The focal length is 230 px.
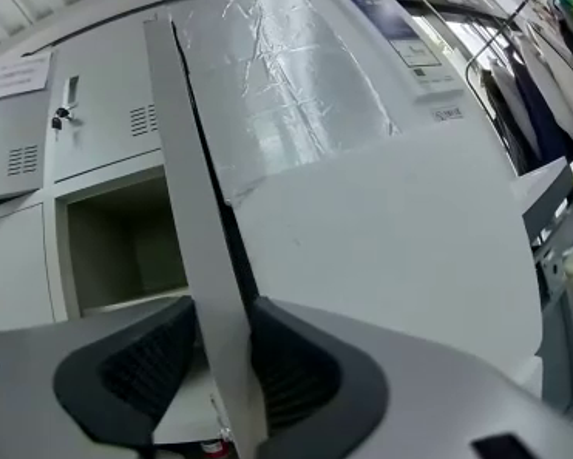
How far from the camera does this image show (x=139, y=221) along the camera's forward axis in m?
0.68

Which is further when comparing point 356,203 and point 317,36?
point 317,36

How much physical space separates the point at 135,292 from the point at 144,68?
2.053 feet

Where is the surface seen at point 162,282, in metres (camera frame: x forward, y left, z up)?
(0.695, 0.394, -0.187)

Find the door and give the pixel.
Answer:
[196,132]

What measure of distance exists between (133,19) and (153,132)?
391 millimetres

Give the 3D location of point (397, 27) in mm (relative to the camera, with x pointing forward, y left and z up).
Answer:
(1088, -765, 1170)

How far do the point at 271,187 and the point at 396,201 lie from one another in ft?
0.61

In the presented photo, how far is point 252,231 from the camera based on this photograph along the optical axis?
0.988 ft

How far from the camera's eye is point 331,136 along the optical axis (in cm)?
47.6

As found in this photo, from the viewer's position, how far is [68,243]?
0.31 m

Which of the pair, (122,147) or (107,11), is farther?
(107,11)

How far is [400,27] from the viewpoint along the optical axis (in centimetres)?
109.4

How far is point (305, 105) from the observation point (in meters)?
0.48

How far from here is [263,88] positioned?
0.46 m

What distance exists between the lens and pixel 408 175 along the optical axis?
13.83 inches

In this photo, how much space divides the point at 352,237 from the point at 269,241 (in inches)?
4.47

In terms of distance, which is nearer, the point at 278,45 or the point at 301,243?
the point at 301,243
